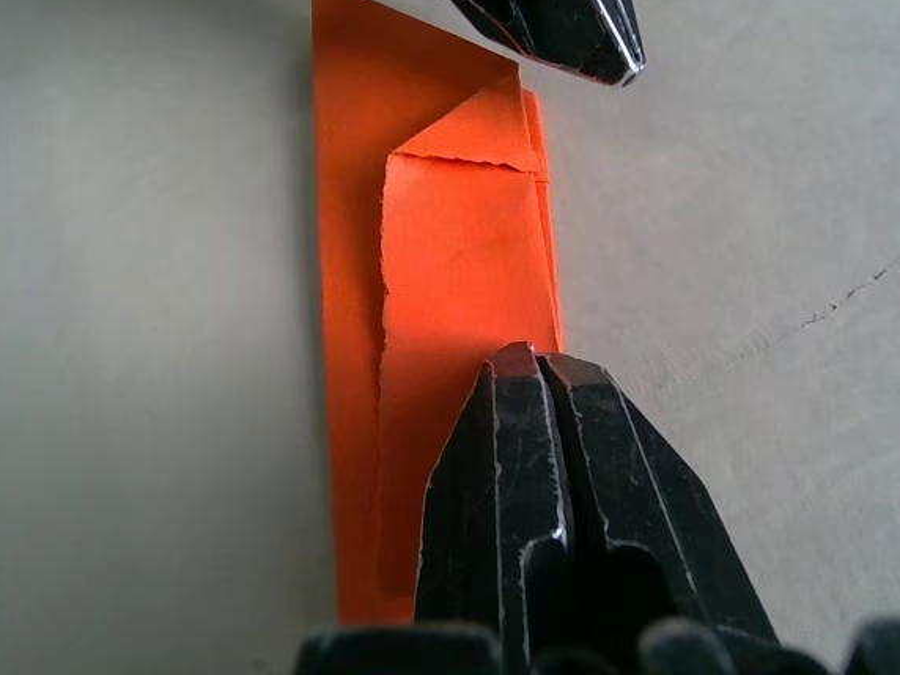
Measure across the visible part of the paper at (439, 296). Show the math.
Actual size ~ 4.4 cm
Opposite edges: (322, 302), (555, 291)
Size in pixels = sqrt((555 - 322)**2 + (302 - 291)**2) = 233 px
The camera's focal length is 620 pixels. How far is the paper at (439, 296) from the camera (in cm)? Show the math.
Depth = focal length * actual size / size in pixels = 620 * 4.4 / 233 = 11.7 cm
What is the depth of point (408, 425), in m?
0.10
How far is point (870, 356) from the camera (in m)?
0.11
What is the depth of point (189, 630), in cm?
9.4
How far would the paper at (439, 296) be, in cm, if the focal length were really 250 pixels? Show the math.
Depth = focal length * actual size / size in pixels = 250 * 4.4 / 233 = 4.7 cm
